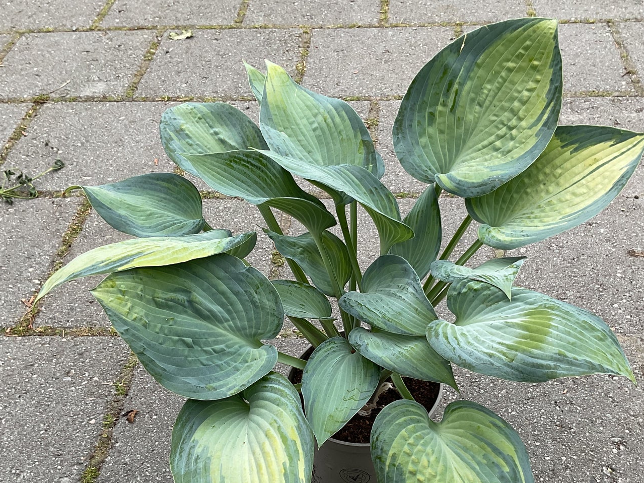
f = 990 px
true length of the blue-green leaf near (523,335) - 15.6 centimeters
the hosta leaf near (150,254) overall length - 18.5 centimeters
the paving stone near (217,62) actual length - 30.2 centimeters
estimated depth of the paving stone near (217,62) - 184.4 centimeters
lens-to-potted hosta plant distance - 87.8 centimeters
